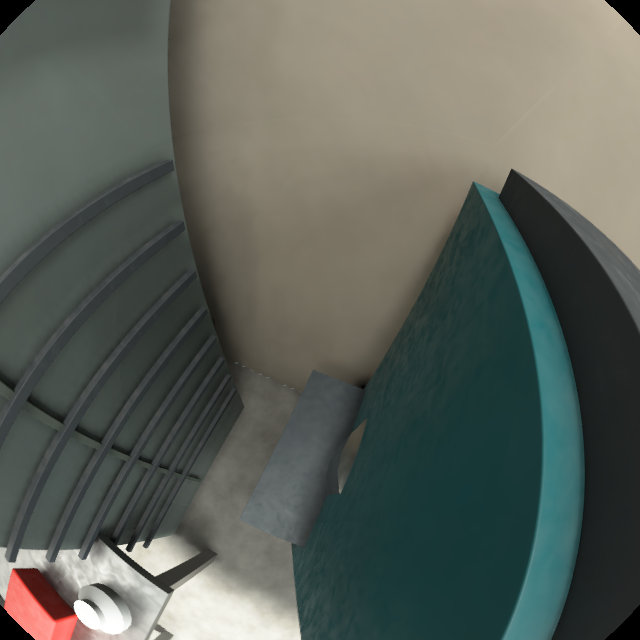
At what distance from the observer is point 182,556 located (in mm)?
846

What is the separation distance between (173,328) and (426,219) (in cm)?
73.8

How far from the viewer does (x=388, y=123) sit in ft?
1.453

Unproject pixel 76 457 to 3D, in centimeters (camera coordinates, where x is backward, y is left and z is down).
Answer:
(-35.1, 57.6, 32.5)

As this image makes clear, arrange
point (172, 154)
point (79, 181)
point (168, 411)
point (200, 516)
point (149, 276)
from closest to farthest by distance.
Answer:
point (79, 181) < point (172, 154) < point (149, 276) < point (168, 411) < point (200, 516)

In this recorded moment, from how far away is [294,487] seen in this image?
0.797 m

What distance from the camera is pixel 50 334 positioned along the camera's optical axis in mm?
275

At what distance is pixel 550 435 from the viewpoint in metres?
0.100

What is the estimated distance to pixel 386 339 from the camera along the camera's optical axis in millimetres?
956

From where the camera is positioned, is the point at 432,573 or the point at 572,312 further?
the point at 572,312

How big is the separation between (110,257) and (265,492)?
34.09 inches

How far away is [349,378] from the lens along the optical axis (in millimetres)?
1263

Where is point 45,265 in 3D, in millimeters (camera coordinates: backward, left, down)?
(-236, 437, -87)

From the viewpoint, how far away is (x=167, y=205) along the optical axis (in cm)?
46.2

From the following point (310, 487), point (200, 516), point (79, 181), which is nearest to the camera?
point (79, 181)

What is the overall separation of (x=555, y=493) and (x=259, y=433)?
1.538m

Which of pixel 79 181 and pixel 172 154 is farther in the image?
pixel 172 154

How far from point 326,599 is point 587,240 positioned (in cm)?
59.0

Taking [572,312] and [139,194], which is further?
[139,194]

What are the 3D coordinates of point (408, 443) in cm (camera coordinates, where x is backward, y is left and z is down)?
(-32.6, -12.7, 17.7)

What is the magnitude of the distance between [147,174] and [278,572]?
5.591ft

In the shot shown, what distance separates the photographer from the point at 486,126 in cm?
35.5

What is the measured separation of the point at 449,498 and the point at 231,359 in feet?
5.535
